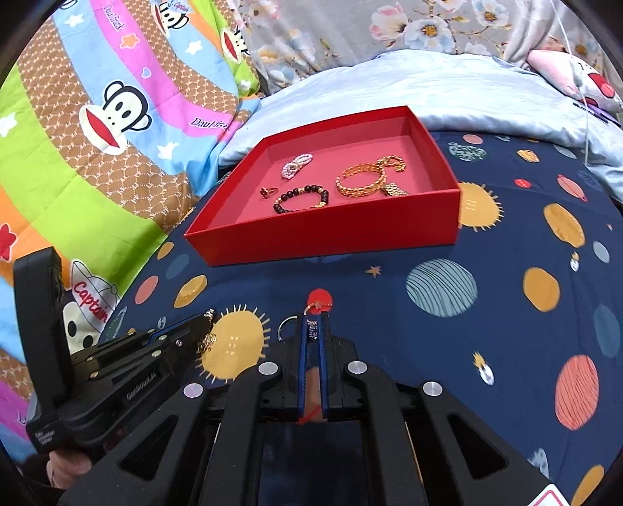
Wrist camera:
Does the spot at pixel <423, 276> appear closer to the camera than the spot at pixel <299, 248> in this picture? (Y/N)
Y
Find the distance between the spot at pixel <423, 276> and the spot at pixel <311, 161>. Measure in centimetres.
25.6 centimetres
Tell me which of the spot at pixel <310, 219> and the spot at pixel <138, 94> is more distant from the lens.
the spot at pixel <138, 94>
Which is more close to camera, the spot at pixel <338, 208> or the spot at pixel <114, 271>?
the spot at pixel <338, 208>
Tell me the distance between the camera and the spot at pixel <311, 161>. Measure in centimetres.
33.8 centimetres
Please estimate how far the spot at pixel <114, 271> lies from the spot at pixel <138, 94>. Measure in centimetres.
46.2 centimetres
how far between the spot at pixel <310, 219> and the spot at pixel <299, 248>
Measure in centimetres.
3.6 centimetres
